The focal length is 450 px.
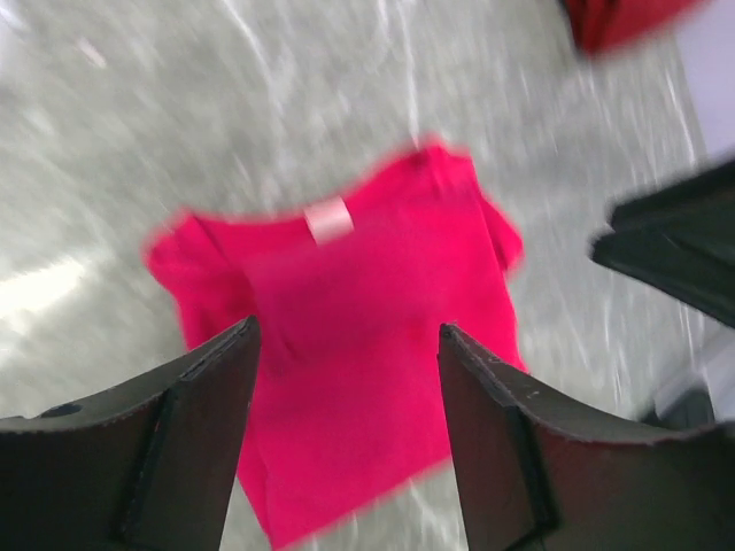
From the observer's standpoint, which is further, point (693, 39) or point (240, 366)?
point (693, 39)

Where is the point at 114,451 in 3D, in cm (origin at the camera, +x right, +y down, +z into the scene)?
(-3.7, 2.5, 6.5)

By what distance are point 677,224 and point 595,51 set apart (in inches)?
12.33

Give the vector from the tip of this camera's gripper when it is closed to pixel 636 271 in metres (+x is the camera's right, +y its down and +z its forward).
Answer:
(0.128, -0.021, 0.052)

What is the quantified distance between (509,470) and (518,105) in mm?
391

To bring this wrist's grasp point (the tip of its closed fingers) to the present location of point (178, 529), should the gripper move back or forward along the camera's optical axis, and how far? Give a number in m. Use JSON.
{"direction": "back", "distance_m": 0.063}

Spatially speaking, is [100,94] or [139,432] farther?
[100,94]

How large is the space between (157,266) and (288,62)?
0.533 feet

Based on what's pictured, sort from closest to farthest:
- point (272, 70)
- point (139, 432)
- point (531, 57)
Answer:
point (139, 432) < point (272, 70) < point (531, 57)

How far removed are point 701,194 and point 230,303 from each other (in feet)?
0.827

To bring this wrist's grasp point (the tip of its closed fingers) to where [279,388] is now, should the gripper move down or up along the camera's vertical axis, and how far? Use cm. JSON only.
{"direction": "down", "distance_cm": 4.7}

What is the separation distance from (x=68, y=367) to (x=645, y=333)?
50.0 centimetres

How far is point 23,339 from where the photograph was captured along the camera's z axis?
227mm

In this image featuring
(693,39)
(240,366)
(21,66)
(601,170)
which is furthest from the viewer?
(693,39)

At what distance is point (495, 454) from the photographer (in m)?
0.083

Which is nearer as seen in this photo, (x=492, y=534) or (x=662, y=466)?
(x=662, y=466)

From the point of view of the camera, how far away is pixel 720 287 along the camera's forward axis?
183 millimetres

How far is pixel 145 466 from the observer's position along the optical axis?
74mm

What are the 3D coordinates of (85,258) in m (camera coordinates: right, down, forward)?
(-0.152, -0.011, 0.242)

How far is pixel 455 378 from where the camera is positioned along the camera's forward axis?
11.8cm

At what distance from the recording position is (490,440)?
0.085 meters

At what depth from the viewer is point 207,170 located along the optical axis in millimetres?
274

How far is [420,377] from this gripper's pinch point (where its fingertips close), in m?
0.164

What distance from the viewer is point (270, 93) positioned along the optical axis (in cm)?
29.6

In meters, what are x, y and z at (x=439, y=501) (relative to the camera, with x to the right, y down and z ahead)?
(0.055, 0.166, 0.333)

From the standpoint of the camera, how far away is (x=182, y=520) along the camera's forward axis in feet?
0.289

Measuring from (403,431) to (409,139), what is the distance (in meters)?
0.212
